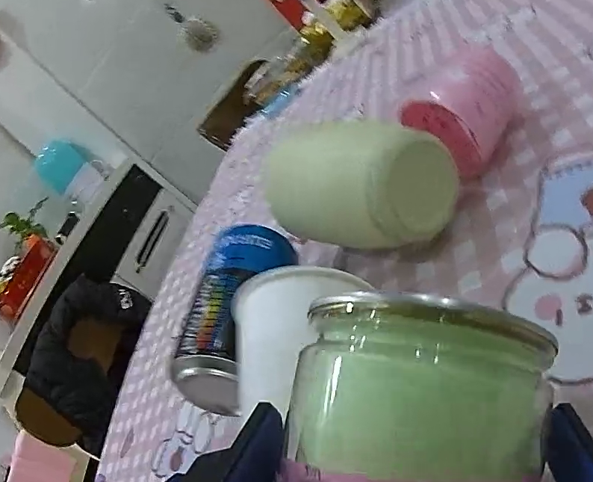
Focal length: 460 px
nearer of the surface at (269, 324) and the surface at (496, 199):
surface at (269, 324)
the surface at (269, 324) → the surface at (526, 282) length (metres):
0.114
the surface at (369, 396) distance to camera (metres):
0.087
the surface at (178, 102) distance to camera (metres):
1.494
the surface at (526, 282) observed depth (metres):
0.185
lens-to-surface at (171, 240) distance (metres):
1.614
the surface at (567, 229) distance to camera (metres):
0.185
